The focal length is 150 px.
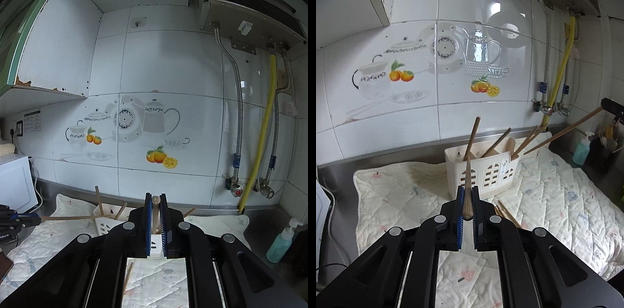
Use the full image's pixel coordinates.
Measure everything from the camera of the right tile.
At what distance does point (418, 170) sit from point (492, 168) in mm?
224

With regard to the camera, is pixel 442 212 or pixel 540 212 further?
pixel 540 212

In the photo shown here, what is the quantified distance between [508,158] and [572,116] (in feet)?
1.803

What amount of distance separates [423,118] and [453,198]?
0.234 meters

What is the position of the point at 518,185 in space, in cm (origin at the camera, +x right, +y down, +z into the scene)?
(15.2, 10.0, 43.7)

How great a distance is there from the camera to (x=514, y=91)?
17.95 inches

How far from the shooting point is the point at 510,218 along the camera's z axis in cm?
33.4

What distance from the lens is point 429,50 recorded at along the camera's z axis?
0.297 m

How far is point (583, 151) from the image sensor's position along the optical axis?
1.658ft

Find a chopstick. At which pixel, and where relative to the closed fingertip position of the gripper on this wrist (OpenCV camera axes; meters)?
(467,189), offset (0.000, -0.003, -0.007)

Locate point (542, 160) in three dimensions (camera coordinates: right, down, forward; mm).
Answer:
(303, 26, 557)

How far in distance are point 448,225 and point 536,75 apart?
0.566 meters

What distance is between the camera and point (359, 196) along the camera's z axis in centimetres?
35.1

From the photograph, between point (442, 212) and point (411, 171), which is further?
point (411, 171)

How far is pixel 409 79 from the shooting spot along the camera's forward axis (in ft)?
1.049

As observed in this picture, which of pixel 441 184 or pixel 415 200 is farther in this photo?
pixel 441 184

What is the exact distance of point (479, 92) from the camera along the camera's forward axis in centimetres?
41.5

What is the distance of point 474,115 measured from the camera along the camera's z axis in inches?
17.68
